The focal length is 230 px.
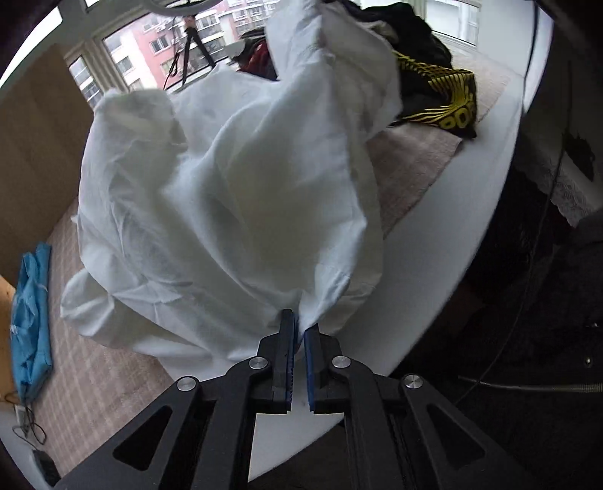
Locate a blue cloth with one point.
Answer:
(30, 320)

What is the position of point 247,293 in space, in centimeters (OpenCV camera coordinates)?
(-2.3, 1.7, 10.5)

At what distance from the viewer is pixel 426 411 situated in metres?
0.05

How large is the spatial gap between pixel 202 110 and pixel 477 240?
10.31 inches

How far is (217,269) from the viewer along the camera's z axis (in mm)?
101

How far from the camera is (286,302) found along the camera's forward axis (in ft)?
0.36

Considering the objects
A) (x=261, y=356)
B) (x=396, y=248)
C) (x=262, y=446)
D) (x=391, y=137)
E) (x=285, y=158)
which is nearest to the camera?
(x=261, y=356)

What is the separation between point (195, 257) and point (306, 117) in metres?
0.08

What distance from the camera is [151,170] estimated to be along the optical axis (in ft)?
0.32

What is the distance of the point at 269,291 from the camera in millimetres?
107

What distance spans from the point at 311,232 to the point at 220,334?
6.8cm

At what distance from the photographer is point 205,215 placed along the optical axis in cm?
9.3

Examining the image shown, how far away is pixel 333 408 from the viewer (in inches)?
2.50

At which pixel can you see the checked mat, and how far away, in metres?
[411, 158], 0.236 metres

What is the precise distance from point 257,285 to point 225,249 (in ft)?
0.07

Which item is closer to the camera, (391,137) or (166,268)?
(166,268)

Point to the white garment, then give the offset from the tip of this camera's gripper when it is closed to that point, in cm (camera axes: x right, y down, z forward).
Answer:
(234, 196), offset (-2.8, -6.1, -3.2)

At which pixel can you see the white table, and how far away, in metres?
[433,271], 0.177 metres

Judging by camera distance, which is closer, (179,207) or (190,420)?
(190,420)

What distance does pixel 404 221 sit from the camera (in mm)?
201

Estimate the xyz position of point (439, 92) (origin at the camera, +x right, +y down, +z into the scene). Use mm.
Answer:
(200, -231, 222)
